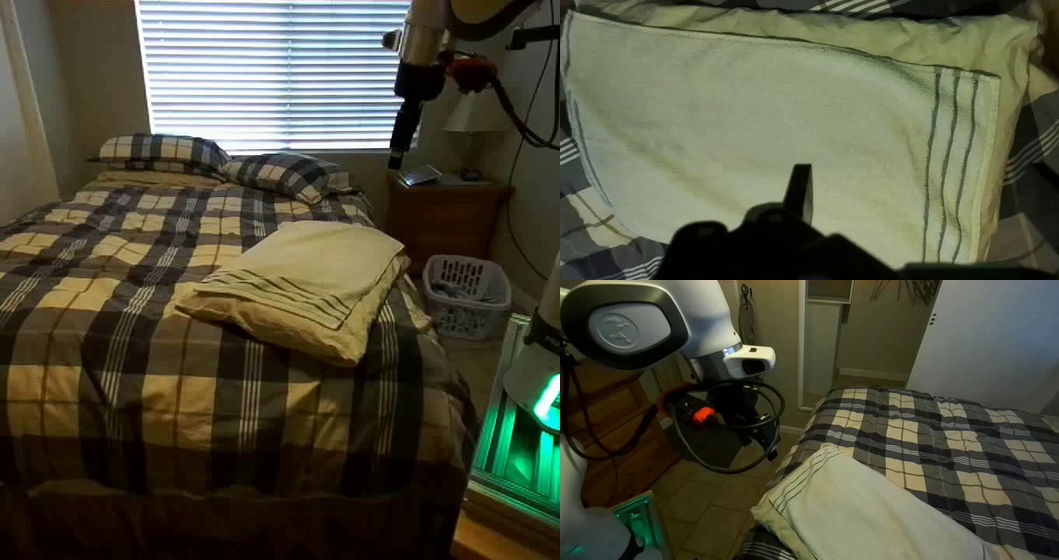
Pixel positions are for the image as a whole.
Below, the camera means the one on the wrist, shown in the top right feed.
Going by depth from the camera, is the towel near (758,119) the nearer one relative to the cream pillow near (966,36)? Answer yes or no.
=> no
depth from camera for the spot at (905,7)
=> 49.7 centimetres
camera distance: the spot at (905,96) less than the spot at (588,196)? Answer yes or no.
=> yes
What's the camera's distance to the spot at (838,212)?
=> 55.6 centimetres
Find the real distance, not the image one, between the cream pillow near (966,36) and the towel near (758,119).
=> 29.2 centimetres
